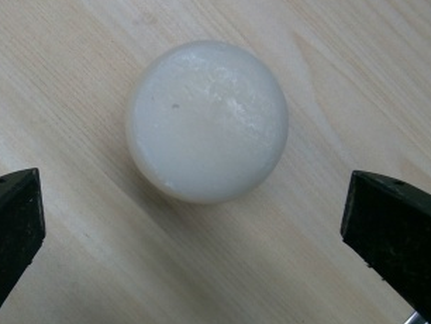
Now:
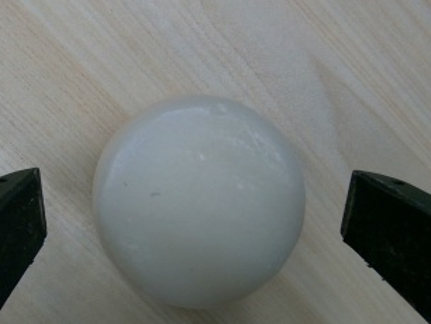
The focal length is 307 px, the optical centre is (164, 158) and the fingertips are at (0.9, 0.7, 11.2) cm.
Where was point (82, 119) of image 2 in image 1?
[111, 75]
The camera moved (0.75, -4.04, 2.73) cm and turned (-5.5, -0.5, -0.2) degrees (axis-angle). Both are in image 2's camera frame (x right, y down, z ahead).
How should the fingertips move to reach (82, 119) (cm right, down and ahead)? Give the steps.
Match in image 1: (111, 75)
Lens distortion: small
Without the rotation = (111, 75) rotated by (5.5, 0.5, 0.2) degrees = (112, 42)
Disparity in y = 42 − 119 = -77 px
Pixels from centre = 42 − 158 = -116 px
Depth = (focal length × move down − pixels from centre × move ahead) ÷ disparity = (307 × (-4.04) − (-116) × 2.73) ÷ (-77) = (-1240.28 − (-316.68)) ÷ (-77) = -923.6 ÷ (-77) = 12.0 cm
Right of the camera = (x − centre x) × depth ÷ focal length = (82 − 164) × 12.0 ÷ 307 = -3.2 cm
Down from the camera = (y − centre y) × depth ÷ focal length = (119 − 158) × 12.0 ÷ 307 = -1.5 cm
From the fingertips = (right, down, depth) − fingertips = (-3.2, -1.5, 12.0) − (0.9, 0.7, 11.2) = (-4.1, -2.2, 0.8) cm
Between the fingers? no
